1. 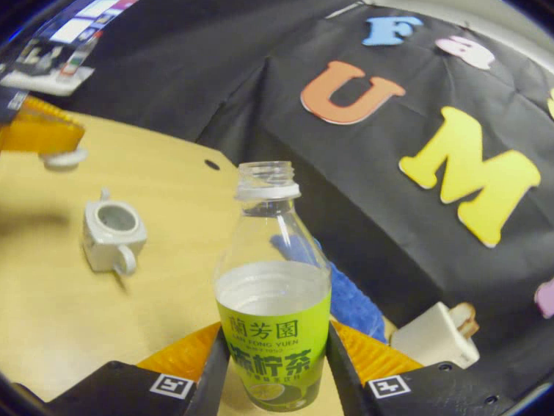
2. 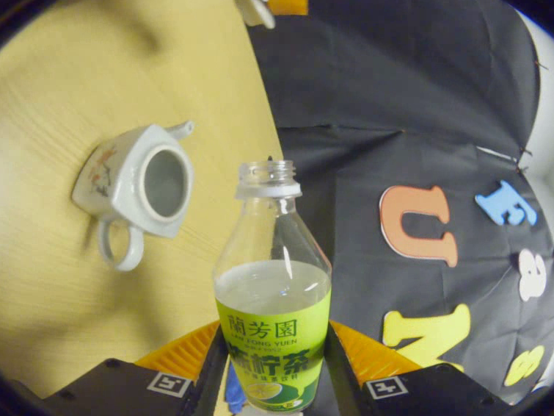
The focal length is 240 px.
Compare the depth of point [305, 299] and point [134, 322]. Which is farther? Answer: point [134, 322]
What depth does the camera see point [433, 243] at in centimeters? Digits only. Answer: 66.2
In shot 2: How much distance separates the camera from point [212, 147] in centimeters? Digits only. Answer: 36.0
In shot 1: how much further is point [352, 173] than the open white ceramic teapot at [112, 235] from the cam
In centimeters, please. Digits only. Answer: 45.5
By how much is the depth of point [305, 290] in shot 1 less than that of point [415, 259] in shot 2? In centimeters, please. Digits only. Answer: 54.2
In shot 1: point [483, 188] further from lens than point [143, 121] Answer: no
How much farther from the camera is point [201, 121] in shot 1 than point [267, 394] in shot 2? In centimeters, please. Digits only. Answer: 96.3
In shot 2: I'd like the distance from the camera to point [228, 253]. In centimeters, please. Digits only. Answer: 10.4
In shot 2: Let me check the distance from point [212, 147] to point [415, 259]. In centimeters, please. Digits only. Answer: 67.4
